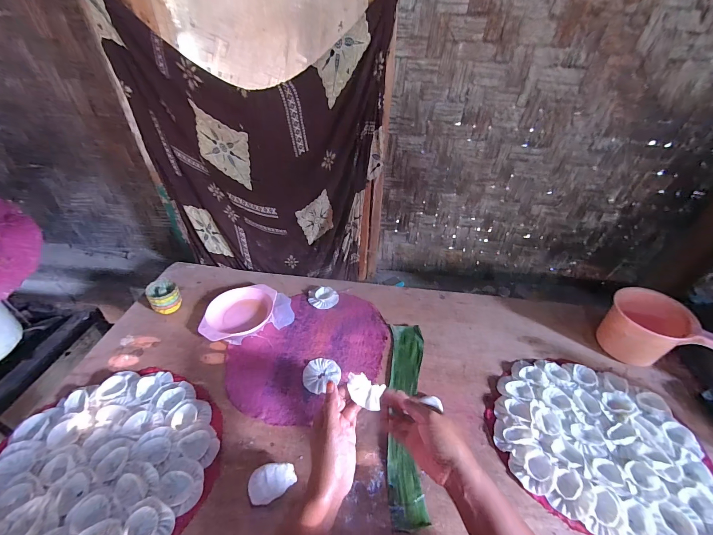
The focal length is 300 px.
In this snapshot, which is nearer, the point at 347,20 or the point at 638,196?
the point at 347,20

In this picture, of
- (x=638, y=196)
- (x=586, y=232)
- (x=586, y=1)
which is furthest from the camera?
(x=586, y=232)

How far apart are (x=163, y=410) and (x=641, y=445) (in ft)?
2.77

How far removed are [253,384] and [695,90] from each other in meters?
1.07

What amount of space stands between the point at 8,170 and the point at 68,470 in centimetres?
103.1

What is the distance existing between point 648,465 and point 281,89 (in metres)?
0.92

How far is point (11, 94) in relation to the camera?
2.539 ft

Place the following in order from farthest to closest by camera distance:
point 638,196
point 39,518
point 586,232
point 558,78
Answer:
point 586,232 > point 638,196 > point 558,78 > point 39,518

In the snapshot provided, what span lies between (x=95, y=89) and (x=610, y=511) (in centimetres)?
133.7

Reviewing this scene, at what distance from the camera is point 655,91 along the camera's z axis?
61.9 centimetres

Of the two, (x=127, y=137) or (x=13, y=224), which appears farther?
(x=127, y=137)

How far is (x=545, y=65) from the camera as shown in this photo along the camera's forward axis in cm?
61.8

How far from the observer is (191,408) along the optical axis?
1.807 feet

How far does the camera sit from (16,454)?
475 millimetres

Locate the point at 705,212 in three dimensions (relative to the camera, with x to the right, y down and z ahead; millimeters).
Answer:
(875, -140, 764)

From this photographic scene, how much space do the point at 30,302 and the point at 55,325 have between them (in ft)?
0.42

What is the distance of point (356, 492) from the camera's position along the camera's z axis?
47.7 cm

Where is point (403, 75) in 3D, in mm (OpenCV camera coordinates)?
(103, -423, 667)

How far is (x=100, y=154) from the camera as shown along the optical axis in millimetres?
878

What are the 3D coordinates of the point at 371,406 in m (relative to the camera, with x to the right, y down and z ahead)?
(0.021, 0.197, 0.432)

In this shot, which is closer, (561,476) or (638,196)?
(561,476)

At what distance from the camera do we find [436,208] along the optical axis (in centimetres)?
88.0

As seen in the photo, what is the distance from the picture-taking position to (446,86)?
0.67 metres
